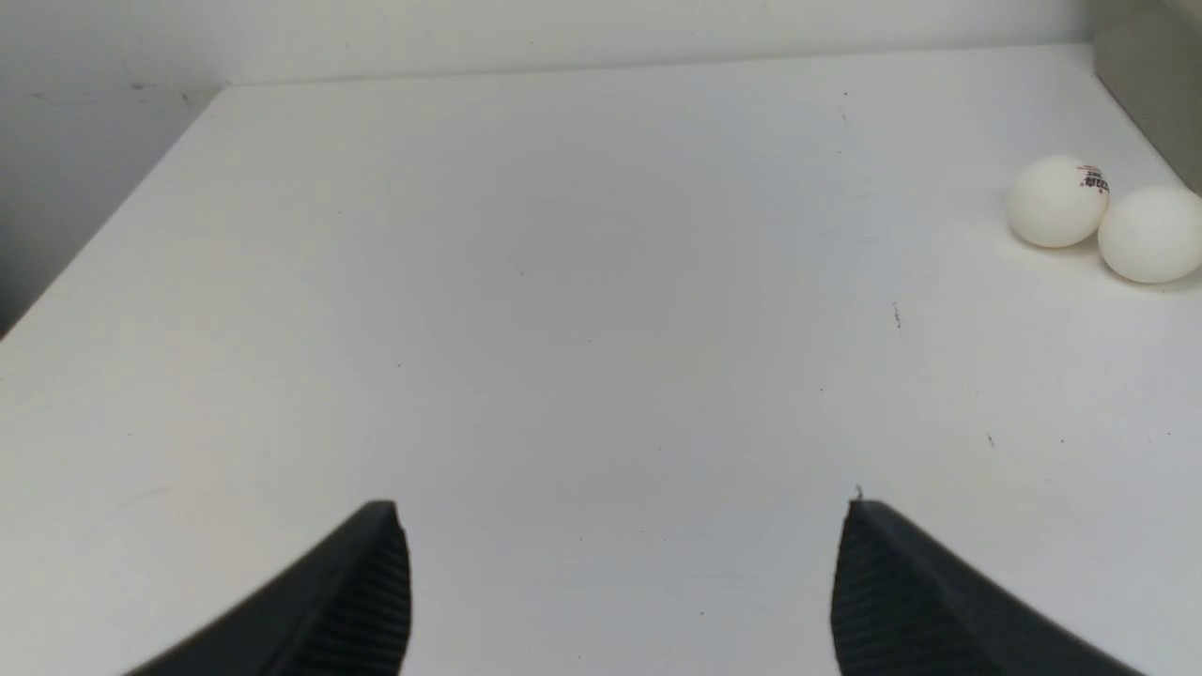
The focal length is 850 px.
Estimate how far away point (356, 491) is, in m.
0.297
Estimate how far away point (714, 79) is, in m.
0.527
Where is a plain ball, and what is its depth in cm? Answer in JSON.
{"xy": [1151, 235], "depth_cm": 33.9}
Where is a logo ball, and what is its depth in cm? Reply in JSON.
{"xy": [1058, 202], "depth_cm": 35.8}
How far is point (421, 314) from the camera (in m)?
0.368
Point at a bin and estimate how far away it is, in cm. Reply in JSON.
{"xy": [1151, 85], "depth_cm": 42.2}
